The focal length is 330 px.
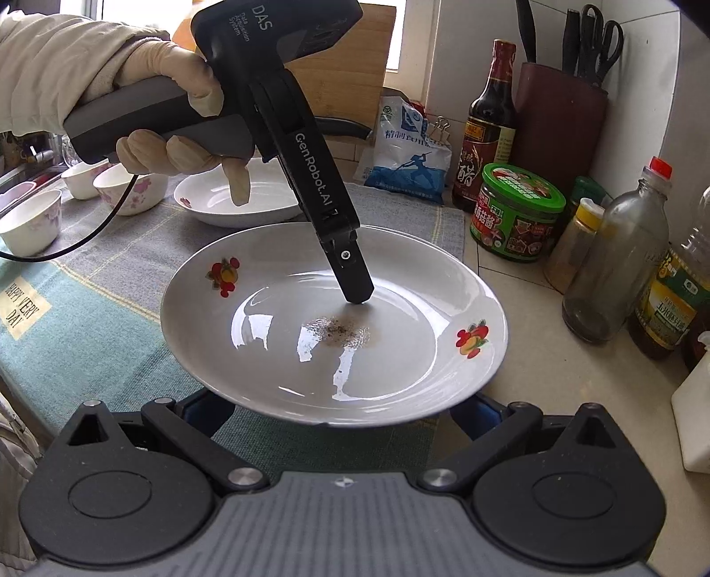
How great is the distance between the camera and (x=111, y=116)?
13.2 cm

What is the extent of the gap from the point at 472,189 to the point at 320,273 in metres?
0.301

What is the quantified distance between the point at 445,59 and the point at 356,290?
0.455 metres

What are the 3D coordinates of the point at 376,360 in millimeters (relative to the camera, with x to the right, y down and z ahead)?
(16, 27, 156)

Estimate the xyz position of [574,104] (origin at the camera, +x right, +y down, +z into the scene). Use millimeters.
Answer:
(284, -246, 275)

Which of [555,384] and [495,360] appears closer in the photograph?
[495,360]

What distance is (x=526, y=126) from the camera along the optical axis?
330 millimetres

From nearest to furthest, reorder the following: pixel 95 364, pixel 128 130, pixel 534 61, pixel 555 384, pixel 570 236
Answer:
pixel 128 130, pixel 95 364, pixel 555 384, pixel 570 236, pixel 534 61

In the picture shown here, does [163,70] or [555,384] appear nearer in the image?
[163,70]

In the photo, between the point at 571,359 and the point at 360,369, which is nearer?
the point at 360,369

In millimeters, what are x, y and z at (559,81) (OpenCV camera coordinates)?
(264, -272, 269)

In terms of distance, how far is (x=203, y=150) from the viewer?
16.2 cm

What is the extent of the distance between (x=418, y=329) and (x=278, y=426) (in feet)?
0.306

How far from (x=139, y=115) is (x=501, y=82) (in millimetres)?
393

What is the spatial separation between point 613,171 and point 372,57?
373 mm

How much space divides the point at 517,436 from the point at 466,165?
15.79 inches

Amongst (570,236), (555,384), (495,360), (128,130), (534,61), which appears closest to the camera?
(495,360)

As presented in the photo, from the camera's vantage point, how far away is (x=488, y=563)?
0.034 metres

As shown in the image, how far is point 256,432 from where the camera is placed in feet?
0.553

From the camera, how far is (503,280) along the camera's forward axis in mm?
302

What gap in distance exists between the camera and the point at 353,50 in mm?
397

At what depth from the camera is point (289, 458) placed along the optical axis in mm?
159

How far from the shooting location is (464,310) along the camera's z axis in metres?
0.165
